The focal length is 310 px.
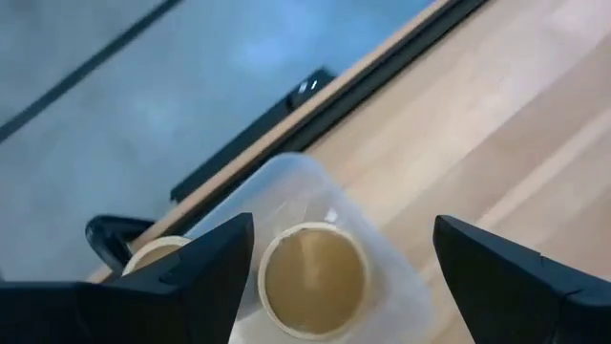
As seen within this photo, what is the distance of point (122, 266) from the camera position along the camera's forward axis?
0.255 metres

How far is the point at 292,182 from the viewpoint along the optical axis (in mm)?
286

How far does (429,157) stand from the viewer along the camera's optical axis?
0.276 meters

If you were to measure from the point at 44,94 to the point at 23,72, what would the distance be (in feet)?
0.622

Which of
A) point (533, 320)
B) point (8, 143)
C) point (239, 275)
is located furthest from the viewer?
point (8, 143)

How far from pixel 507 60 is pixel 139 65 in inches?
59.45

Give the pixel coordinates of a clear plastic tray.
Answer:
(391, 277)

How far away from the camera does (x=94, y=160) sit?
1295 mm

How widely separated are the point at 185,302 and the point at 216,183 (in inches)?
8.92

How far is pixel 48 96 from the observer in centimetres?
141.6

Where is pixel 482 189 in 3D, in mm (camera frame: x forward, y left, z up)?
(264, -150, -12)

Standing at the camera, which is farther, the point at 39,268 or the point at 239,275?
the point at 39,268

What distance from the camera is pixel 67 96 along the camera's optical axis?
1.399 metres

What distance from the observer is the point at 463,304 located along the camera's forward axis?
0.289ft

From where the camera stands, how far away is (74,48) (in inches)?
57.86

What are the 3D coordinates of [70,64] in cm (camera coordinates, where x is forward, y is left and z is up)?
(145.1, 113.1, 52.6)

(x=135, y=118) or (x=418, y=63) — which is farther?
(x=135, y=118)

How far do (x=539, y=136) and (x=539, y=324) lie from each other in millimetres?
266
